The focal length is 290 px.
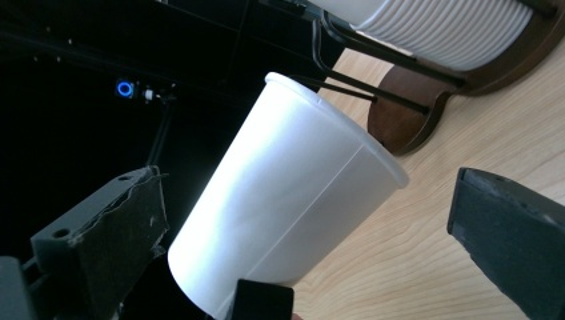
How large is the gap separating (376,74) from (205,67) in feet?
3.920

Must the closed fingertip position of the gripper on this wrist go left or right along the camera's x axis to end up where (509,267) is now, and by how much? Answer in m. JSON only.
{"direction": "right", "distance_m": 0.042}

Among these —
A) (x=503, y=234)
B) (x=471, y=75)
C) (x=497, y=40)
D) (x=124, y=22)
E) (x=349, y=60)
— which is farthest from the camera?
(x=124, y=22)

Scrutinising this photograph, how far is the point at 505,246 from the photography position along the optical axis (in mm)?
65

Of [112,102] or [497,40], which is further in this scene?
[112,102]

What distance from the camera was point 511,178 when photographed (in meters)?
0.190

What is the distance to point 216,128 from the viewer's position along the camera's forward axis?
1441mm

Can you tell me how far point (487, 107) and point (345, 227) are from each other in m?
0.179

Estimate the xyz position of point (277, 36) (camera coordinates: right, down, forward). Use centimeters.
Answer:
(-1.8, -58.2, 136.8)

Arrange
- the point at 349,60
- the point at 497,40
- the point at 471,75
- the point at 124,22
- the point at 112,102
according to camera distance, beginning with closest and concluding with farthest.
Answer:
the point at 497,40 < the point at 471,75 < the point at 349,60 < the point at 124,22 < the point at 112,102

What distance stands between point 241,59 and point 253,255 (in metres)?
1.383

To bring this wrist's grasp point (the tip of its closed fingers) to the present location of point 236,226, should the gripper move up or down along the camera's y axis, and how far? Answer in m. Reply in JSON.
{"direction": "down", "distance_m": 0.018}

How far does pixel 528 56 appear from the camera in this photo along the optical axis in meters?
0.186

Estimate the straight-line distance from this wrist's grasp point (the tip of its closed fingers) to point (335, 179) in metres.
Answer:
0.014

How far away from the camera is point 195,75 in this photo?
1.448 meters

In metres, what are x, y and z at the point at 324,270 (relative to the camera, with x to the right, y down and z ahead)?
(0.059, 0.153, 0.402)

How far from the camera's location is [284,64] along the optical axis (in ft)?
4.648

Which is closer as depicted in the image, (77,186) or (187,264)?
(187,264)

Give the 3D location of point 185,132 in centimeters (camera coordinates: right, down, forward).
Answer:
(-45.7, -12.9, 138.1)

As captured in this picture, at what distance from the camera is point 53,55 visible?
1220 millimetres

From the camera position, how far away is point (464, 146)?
0.755 ft

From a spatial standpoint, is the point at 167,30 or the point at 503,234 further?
the point at 167,30

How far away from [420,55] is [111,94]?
4.667 ft

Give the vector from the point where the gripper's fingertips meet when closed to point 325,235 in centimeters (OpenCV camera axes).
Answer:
(0.8, 2.3, 0.0)

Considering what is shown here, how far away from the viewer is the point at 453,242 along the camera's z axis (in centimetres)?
22.1

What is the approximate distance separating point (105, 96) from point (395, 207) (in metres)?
1.407

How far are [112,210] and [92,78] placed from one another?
1519 millimetres
